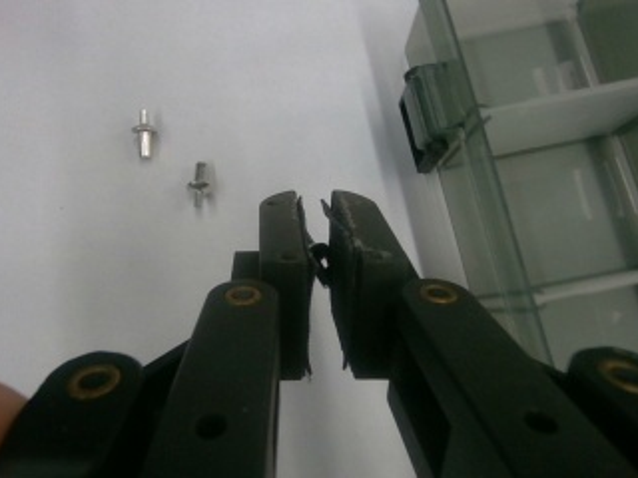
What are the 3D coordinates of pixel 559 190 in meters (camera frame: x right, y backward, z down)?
(0.082, -0.156, -0.017)

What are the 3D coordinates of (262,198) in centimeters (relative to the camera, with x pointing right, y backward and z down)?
(-2.1, -15.4, -1.5)

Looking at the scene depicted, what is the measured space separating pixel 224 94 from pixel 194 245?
0.191 ft

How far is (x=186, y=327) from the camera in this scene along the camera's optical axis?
147 millimetres

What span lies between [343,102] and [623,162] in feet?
0.32

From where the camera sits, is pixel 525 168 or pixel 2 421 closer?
pixel 2 421

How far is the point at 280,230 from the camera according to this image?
0.09 meters

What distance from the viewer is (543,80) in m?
0.16

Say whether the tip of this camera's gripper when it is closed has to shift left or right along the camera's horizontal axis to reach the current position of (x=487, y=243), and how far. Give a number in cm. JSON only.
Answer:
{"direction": "right", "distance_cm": 4.6}

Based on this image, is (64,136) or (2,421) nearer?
(2,421)

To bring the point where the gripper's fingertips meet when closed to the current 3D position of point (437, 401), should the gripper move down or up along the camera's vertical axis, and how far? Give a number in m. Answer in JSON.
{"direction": "down", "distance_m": 0.018}

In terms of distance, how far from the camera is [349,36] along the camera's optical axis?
0.16 m

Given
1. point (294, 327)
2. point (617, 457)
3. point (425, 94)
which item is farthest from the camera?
point (425, 94)

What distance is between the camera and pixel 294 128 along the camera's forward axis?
15.8cm

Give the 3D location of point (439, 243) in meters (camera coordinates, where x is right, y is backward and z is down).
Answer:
(0.041, -0.152, 0.002)

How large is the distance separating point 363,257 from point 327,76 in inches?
4.17

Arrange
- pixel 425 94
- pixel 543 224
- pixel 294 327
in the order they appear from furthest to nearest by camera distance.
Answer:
pixel 543 224
pixel 425 94
pixel 294 327

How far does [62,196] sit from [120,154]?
1.04 inches

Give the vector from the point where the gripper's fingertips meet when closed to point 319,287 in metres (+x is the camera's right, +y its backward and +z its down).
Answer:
(0.001, -0.034, 0.010)

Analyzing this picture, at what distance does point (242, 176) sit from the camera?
0.509ft

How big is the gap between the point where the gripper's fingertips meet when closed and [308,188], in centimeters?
4.9

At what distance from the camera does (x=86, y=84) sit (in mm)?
160

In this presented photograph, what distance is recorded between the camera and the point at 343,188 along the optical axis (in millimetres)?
155

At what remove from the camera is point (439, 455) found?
6.6cm
